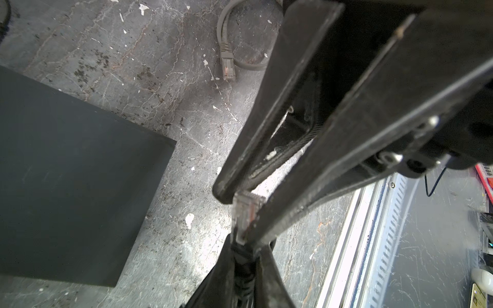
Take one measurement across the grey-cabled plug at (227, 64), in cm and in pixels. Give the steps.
Physical span ~ 4.1 cm
Opposite edges: (225, 41), (229, 80)
Span in the image = sqrt((229 - 225)**2 + (80 - 41)**2) = 39 px
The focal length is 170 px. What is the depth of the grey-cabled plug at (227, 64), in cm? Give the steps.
Distance = focal length * physical span / span in the image = 170 * 4.1 / 39 = 17.9 cm
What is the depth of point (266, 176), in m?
0.08
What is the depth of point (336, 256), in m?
0.24
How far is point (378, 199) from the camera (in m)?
0.30
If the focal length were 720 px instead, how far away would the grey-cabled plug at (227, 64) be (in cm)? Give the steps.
Distance = focal length * physical span / span in the image = 720 * 4.1 / 39 = 75.7 cm
